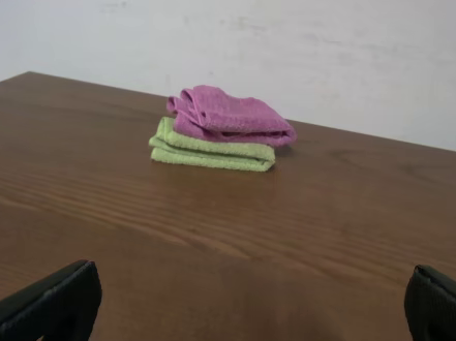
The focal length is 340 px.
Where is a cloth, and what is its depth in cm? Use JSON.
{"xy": [182, 150], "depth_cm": 43.7}
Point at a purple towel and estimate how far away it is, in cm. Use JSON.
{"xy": [219, 118], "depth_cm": 42.0}
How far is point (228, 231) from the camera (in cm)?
35.0
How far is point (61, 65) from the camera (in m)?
0.691
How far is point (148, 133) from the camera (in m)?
0.509
